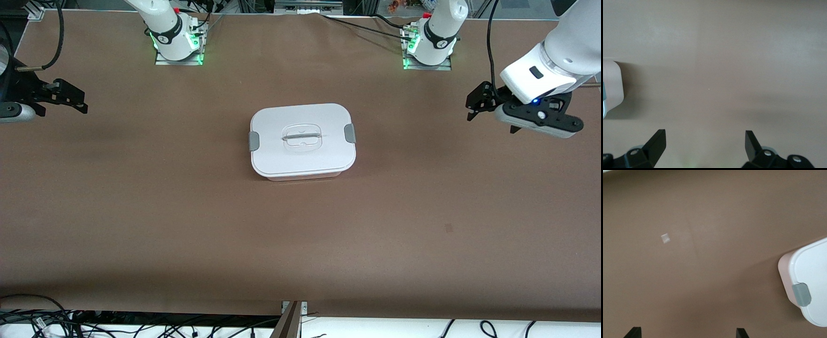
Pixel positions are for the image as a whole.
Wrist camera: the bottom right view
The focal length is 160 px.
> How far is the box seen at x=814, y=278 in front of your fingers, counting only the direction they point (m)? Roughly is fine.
0.27 m more.
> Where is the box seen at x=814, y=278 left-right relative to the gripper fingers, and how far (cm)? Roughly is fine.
About 33 cm to the right.
